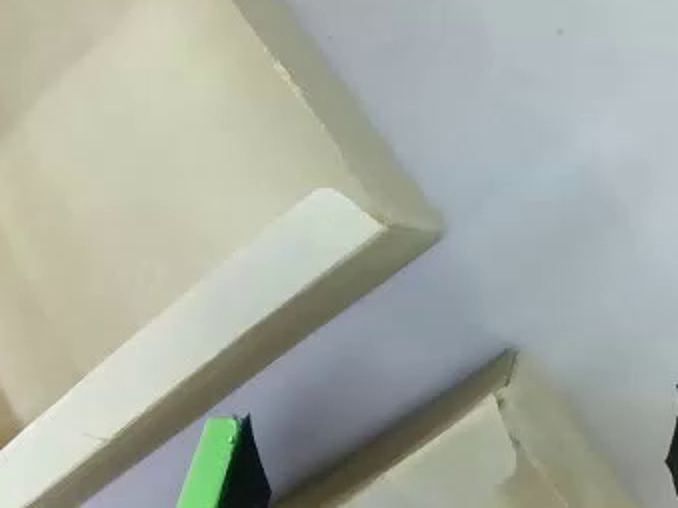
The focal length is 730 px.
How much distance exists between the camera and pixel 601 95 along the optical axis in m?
0.230

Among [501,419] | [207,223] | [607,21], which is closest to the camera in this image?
[501,419]

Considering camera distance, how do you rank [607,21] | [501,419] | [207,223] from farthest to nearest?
1. [207,223]
2. [607,21]
3. [501,419]

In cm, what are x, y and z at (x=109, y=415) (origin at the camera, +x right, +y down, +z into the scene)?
(-5.5, 3.8, 16.5)

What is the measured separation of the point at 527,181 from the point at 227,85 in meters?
0.113

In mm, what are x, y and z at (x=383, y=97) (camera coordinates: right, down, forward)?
(15, -55, 248)

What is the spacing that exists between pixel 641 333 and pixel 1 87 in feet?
0.891

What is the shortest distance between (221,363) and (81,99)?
15.2 centimetres

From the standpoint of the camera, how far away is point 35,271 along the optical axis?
0.910 ft

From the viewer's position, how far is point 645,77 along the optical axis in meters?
0.226

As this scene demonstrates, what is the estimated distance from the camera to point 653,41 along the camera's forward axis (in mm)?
226

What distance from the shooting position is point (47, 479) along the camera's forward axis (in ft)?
0.555

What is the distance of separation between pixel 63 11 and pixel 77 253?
101 millimetres

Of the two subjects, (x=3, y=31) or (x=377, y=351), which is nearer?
(x=377, y=351)

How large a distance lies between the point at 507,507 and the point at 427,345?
63mm

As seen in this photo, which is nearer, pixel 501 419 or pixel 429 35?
pixel 501 419

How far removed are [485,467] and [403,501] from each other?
0.068 feet

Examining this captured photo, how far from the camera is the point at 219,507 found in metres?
0.114

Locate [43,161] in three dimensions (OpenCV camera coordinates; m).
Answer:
(-0.121, -0.037, 0.278)

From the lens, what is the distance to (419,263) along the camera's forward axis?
24.1cm

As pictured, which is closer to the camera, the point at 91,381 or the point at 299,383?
the point at 91,381

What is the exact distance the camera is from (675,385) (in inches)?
8.68

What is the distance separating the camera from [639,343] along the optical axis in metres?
0.224
